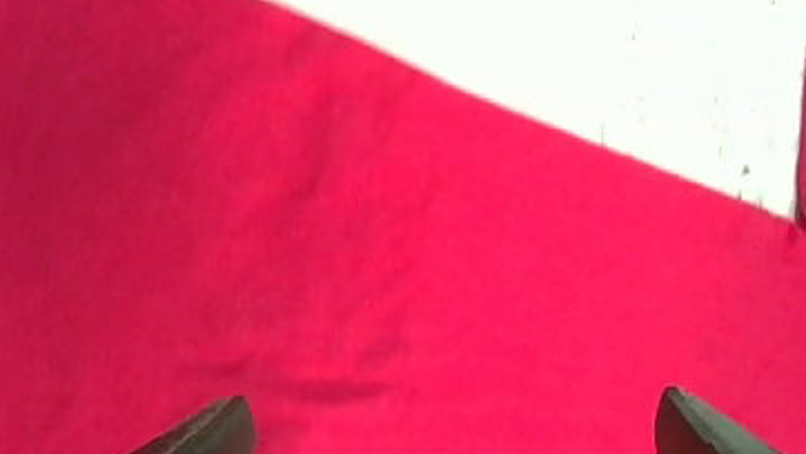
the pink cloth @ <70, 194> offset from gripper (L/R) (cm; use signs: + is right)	-10.0
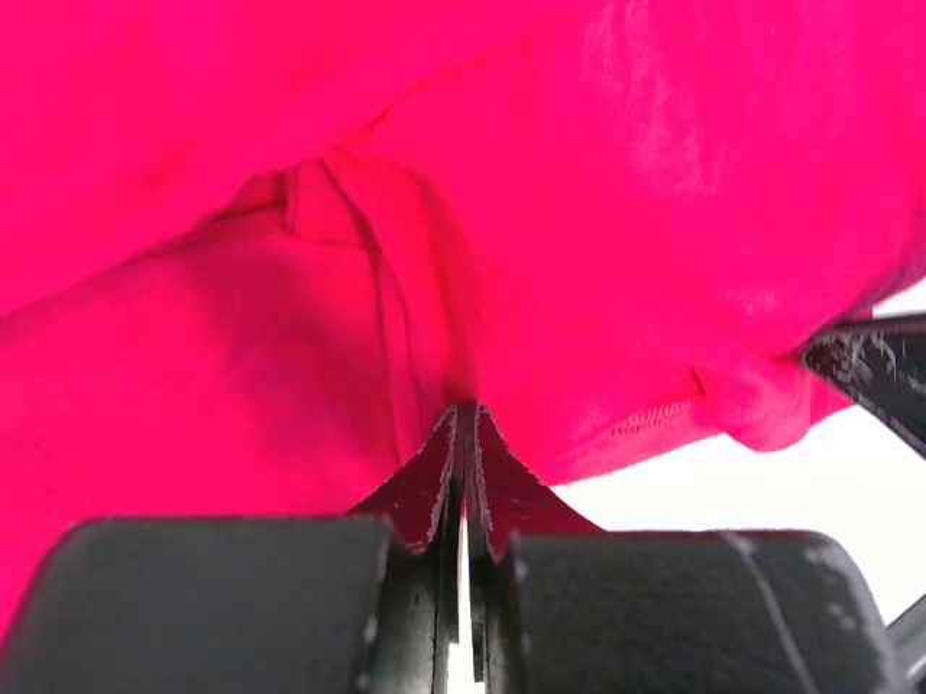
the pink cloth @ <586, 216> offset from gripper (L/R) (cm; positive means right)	+3.2
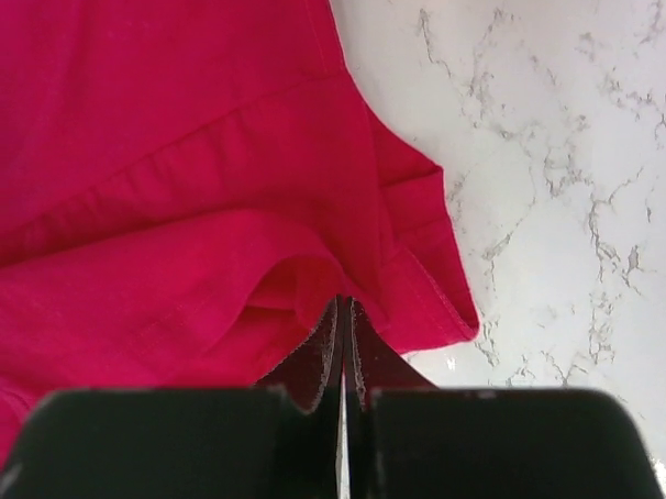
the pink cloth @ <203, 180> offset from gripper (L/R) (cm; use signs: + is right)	-5.8
